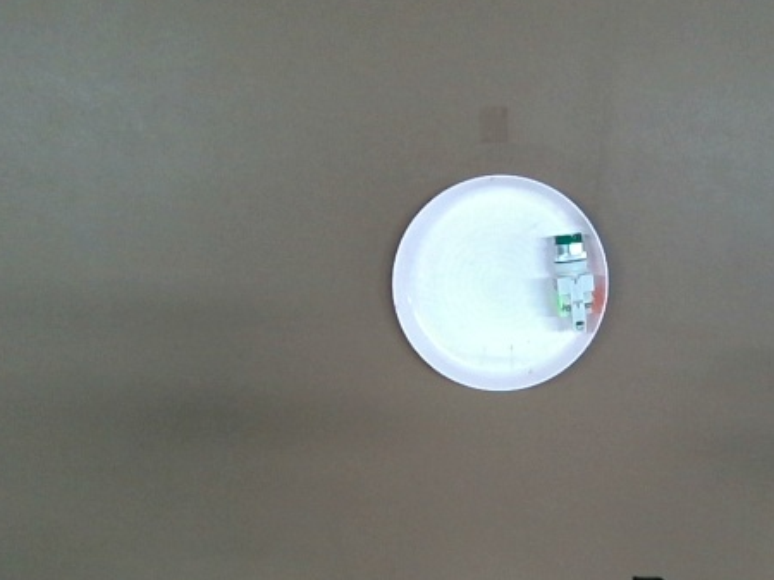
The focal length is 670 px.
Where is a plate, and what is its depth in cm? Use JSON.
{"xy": [472, 281], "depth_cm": 58.3}
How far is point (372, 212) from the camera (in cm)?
57.3
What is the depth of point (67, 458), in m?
0.607
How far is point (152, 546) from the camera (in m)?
0.625
